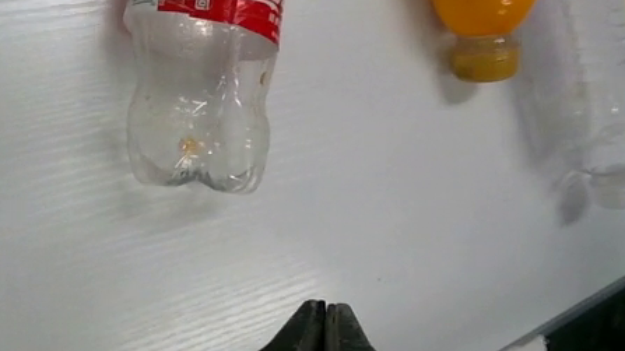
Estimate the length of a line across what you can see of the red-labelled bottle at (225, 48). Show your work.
True size ≈ 5.8 cm
Endpoints: (133, 38), (277, 55)
Apparent size = √((277 − 133)² + (55 − 38)²) = 145 px
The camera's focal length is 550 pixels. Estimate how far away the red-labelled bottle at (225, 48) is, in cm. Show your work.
Depth = focal length × true size ÷ apparent size = 550 × 5.8 ÷ 145 = 22.0 cm
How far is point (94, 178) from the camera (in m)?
0.248
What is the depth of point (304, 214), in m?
0.310
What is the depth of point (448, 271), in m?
0.378
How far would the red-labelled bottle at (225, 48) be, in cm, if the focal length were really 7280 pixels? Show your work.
Depth = focal length × true size ÷ apparent size = 7280 × 5.8 ÷ 145 = 291.2 cm
